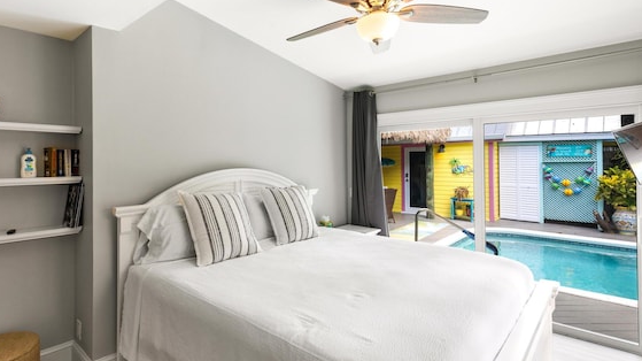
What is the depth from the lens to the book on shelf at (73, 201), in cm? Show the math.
Edges: (75, 183), (72, 227)
Real size across the line of sight ~ 28.9 cm
Size in pixels = sqrt((75 - 72)**2 + (227 - 183)**2) = 44 px
Focal length ~ 340 px
Depth = focal length * real size / size in pixels = 340 * 28.9 / 44 = 223.3 cm
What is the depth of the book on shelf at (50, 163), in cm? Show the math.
Edges: (50, 146), (50, 177)
Real size across the line of sight ~ 19.2 cm
Size in pixels = 177 - 146 = 31 px
Depth = focal length * real size / size in pixels = 340 * 19.2 / 31 = 210.6 cm
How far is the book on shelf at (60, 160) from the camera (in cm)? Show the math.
Edges: (60, 148), (60, 176)
Real size across the line of sight ~ 17.5 cm
Size in pixels = 176 - 148 = 28 px
Depth = focal length * real size / size in pixels = 340 * 17.5 / 28 = 212.5 cm
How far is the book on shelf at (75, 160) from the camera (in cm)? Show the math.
Edges: (75, 148), (75, 175)
Real size across the line of sight ~ 17.6 cm
Size in pixels = 175 - 148 = 27 px
Depth = focal length * real size / size in pixels = 340 * 17.6 / 27 = 221.6 cm
